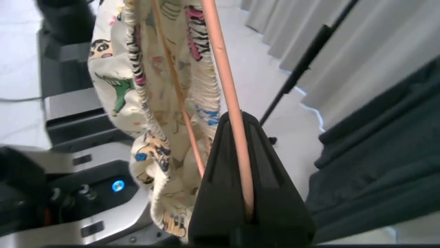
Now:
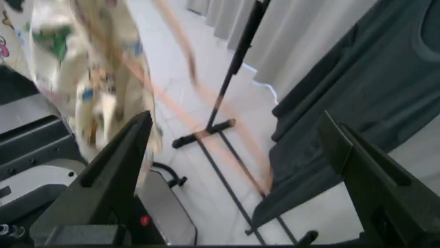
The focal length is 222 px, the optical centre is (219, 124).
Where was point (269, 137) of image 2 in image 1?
[311, 162]
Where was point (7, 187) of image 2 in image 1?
[90, 155]
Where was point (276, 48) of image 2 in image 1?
[330, 74]
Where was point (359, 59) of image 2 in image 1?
[433, 97]
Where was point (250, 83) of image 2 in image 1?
[297, 105]
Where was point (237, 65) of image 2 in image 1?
[291, 85]
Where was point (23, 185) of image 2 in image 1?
[101, 156]
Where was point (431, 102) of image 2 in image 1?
out of view
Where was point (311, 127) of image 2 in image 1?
[364, 160]
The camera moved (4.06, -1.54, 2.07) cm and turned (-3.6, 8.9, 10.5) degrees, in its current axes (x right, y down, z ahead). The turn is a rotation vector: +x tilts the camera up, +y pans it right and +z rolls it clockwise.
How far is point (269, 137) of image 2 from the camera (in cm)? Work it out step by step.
In image 1: (311, 162)
Lens distortion: small
Without the rotation = (311, 162) rotated by (3.6, -8.9, -10.5) degrees = (276, 133)
Parallax in x = 276 - 269 = 7 px, too small to triangulate
Estimated depth ≈ 136.5 cm
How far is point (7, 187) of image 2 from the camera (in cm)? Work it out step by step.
In image 1: (90, 155)
Lens distortion: small
Without the rotation = (90, 155) rotated by (3.6, -8.9, -10.5) degrees = (49, 172)
Parallax in x = 49 - 7 = 42 px
Pixels from centre = 49 - 219 = -170 px
Depth = (focal length · move right - pixels from centre · move ahead) / parallax = (222 · 4.06 - (-170) · 2.07) / 42 = (901.32 - (-351.9)) / 42 = 1253.22 / 42 = 29.8 cm
